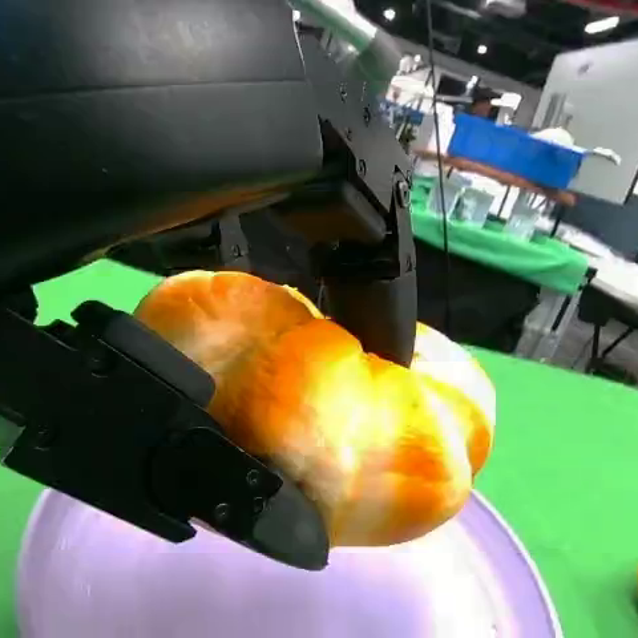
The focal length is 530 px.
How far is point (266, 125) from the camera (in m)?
0.079
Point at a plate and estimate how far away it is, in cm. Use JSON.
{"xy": [126, 585], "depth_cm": 17.9}
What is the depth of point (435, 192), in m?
0.879
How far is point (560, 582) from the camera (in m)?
0.251
